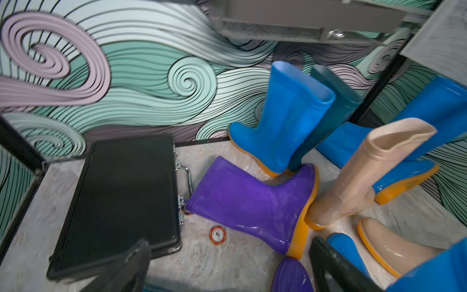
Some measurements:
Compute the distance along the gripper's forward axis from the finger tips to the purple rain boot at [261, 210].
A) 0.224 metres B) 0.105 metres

A) 0.224 metres

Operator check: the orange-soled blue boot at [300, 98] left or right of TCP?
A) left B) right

B) right

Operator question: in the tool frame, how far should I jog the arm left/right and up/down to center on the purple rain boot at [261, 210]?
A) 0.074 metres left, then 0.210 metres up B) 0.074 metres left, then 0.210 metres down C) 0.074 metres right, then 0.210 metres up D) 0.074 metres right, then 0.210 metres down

D) 0.074 metres right, then 0.210 metres down

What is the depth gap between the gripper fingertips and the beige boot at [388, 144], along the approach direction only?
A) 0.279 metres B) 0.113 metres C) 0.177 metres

C) 0.177 metres

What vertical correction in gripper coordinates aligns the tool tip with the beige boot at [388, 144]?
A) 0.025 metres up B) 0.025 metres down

B) 0.025 metres down

